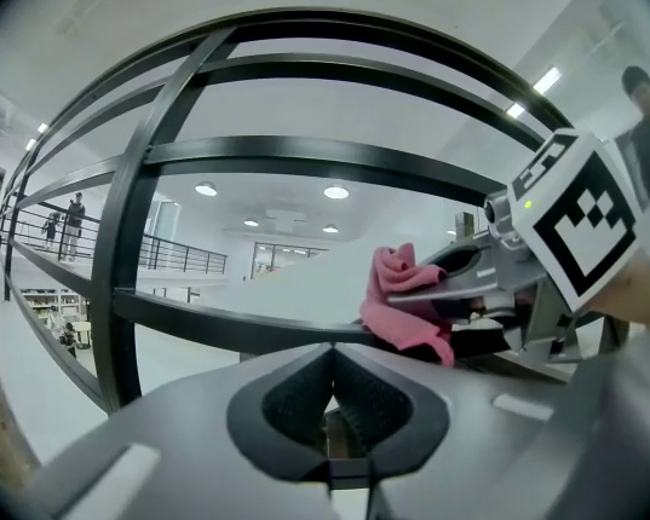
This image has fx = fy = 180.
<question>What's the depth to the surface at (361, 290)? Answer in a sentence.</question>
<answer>The picture puts the surface at (361, 290) at a depth of 1.53 metres.</answer>
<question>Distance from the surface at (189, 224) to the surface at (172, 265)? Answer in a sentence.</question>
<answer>The distance separating the surface at (172, 265) and the surface at (189, 224) is roughly 1.42 metres.</answer>
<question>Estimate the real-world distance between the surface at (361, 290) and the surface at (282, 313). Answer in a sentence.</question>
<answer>Going straight from the surface at (361, 290) to the surface at (282, 313) covers 0.70 metres.</answer>
